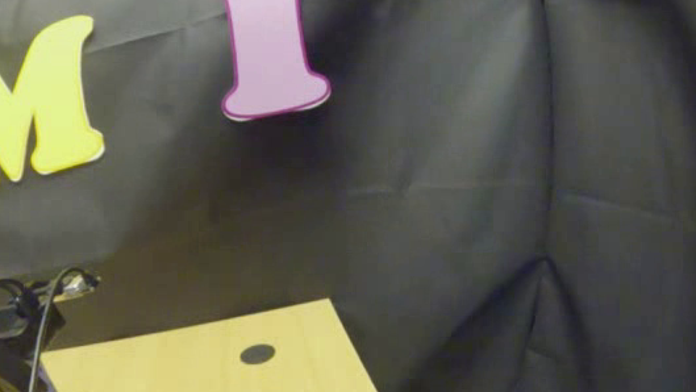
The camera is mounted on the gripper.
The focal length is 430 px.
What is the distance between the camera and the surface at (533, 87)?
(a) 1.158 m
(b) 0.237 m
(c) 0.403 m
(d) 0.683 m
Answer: (d)
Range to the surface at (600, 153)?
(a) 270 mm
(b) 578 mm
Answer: (b)
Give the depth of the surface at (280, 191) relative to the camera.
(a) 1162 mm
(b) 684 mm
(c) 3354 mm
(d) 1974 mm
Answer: (b)
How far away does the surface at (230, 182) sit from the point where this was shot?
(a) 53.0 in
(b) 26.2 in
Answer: (b)
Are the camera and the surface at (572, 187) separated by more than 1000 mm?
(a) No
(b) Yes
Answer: (a)
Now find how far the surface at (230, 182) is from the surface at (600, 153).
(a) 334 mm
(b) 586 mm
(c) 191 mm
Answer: (b)
